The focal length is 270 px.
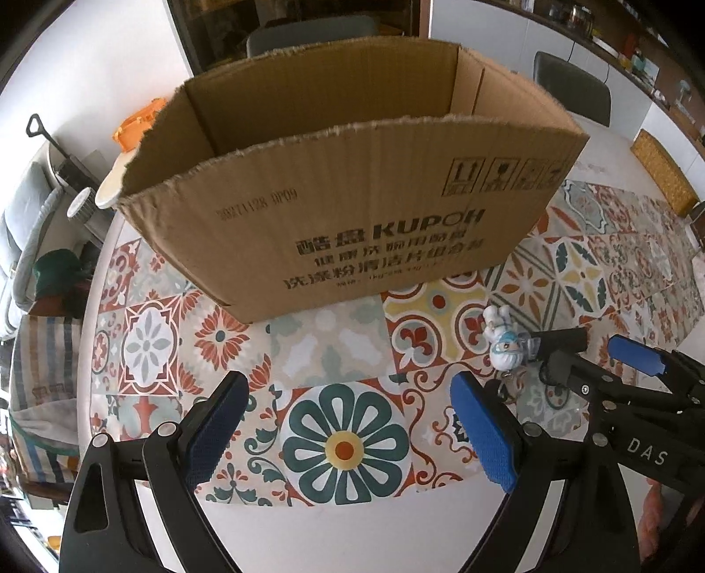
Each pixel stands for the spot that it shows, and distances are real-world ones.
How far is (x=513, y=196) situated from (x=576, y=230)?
220 millimetres

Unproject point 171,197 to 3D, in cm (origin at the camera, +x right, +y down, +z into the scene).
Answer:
(-6.5, -3.7, 7.8)

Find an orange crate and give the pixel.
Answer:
(137, 128)

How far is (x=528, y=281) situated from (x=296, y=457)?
9.74 inches

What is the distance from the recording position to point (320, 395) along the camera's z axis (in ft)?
0.616

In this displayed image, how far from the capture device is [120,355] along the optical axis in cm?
20.6

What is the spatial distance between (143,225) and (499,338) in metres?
0.220

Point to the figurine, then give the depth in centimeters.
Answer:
[507,346], 16.7 centimeters

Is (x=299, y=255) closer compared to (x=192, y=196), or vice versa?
(x=192, y=196)

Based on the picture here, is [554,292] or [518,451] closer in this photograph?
[518,451]

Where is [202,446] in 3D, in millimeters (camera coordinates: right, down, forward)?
(-47, 47, 68)

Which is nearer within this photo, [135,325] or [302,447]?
[302,447]

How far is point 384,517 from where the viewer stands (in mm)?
147

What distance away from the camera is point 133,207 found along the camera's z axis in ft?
0.245

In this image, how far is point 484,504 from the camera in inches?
5.61

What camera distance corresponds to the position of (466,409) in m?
0.094

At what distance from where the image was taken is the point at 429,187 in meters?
0.109

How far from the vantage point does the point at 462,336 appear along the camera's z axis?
19.8 cm

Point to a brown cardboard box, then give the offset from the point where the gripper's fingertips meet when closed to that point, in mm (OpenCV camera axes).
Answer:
[353,212], offset (2, -73, -16)

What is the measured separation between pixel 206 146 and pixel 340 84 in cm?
12.0
